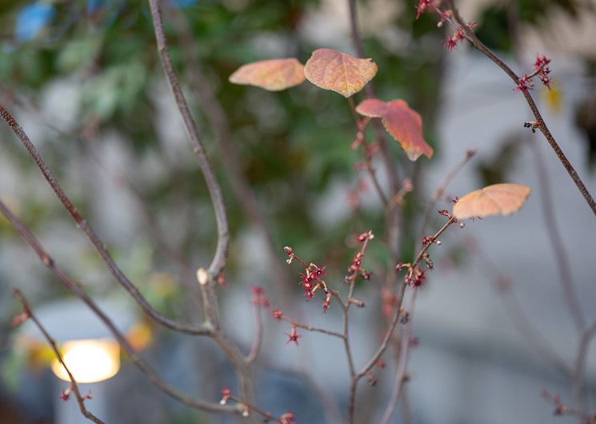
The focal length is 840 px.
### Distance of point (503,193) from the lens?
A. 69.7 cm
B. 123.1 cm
A

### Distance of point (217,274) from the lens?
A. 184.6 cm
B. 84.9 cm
B

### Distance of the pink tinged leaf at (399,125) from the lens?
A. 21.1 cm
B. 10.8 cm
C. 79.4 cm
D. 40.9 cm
C

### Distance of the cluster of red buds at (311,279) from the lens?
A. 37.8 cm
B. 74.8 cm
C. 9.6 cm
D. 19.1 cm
B

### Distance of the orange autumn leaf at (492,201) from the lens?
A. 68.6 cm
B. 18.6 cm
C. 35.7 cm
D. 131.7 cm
A

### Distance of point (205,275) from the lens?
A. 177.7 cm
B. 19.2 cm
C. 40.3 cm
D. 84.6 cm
D

